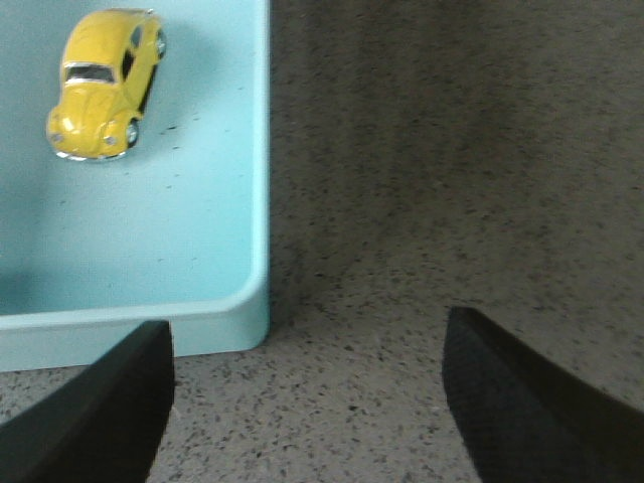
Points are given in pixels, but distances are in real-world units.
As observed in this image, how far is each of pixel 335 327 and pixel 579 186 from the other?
162mm

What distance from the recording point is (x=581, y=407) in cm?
7.3

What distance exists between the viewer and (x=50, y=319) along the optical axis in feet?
0.497

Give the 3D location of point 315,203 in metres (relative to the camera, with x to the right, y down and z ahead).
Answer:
(-0.004, -0.009, 0.285)

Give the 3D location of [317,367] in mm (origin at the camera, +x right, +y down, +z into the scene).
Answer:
(-3, 73, 245)

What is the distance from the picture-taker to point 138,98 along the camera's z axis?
0.297 m

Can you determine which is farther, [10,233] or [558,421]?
[10,233]

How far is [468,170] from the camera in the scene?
11.50 inches

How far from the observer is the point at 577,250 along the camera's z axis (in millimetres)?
269

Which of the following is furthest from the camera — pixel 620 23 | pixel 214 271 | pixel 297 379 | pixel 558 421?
pixel 620 23

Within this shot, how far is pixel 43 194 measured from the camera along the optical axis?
28.7 cm

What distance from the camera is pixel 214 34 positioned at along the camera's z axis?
33.7 centimetres

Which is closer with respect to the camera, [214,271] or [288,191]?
[214,271]

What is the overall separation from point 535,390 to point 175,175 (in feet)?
0.821

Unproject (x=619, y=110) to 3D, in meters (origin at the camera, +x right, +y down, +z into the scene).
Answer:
(0.184, -0.067, 0.308)

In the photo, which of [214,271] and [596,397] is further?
[214,271]

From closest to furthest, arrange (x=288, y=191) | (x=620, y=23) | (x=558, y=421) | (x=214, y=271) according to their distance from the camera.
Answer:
1. (x=558, y=421)
2. (x=214, y=271)
3. (x=288, y=191)
4. (x=620, y=23)

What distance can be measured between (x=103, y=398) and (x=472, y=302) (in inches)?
8.35

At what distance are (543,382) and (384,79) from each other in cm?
27.0

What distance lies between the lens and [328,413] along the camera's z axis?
23.5 cm

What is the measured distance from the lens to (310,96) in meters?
0.319

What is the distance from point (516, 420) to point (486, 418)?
12 millimetres
